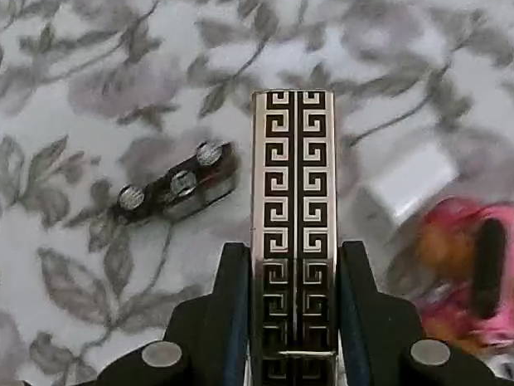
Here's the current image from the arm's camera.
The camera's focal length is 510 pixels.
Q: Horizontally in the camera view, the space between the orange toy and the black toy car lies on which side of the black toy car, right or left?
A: right
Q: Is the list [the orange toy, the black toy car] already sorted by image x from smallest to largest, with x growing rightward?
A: no
